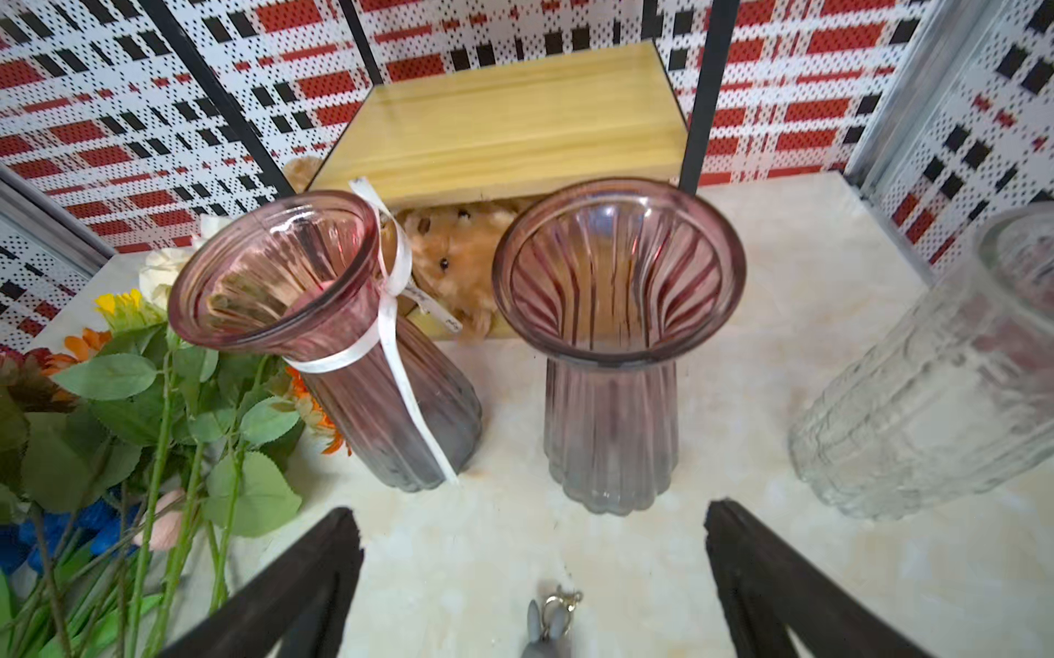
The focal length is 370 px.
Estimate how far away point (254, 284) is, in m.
0.202
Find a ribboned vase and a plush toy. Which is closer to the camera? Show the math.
Ribboned vase: pixel (341, 341), depth ≈ 18.5 cm
Plush toy: pixel (457, 256), depth ≈ 33.5 cm
Depths: 18.5 < 33.5
Answer: ribboned vase
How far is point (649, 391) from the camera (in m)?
0.164
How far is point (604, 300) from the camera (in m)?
0.196
